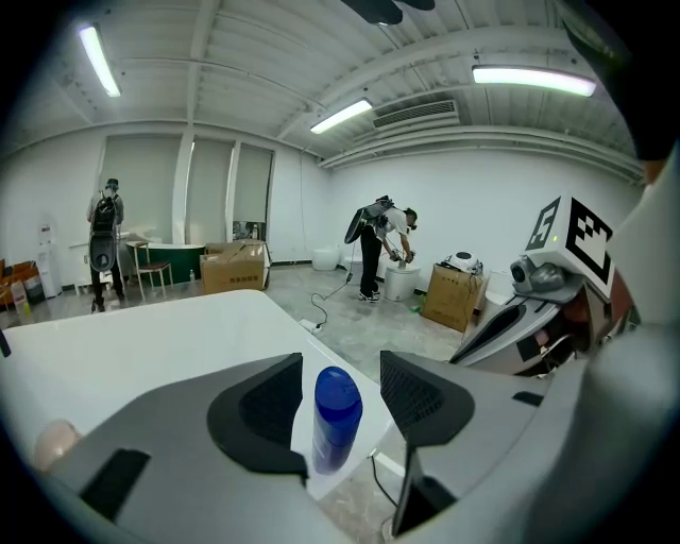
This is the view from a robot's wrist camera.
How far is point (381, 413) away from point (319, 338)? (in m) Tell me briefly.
Close to 1.16 meters.
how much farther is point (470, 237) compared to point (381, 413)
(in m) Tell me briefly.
1.73 meters more distance.
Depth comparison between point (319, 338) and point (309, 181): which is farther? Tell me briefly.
Point (309, 181) is further.
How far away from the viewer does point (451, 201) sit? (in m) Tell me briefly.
Looks like 2.07 meters.
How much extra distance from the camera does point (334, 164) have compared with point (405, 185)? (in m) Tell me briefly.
Point (334, 164) is 0.68 meters farther back.
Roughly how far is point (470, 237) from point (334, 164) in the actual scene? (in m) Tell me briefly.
About 3.09 meters.
